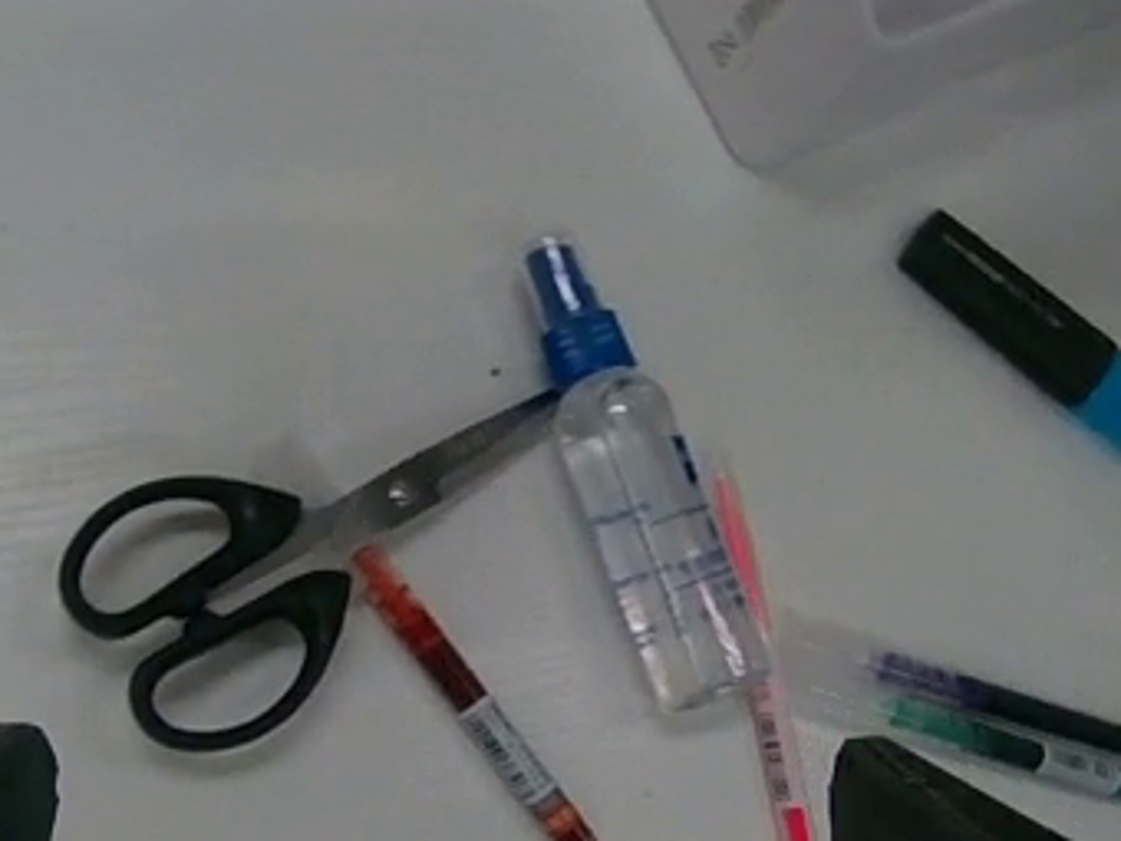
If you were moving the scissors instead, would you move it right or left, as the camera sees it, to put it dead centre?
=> right
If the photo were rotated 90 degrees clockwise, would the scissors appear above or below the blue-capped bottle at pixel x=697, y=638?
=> above
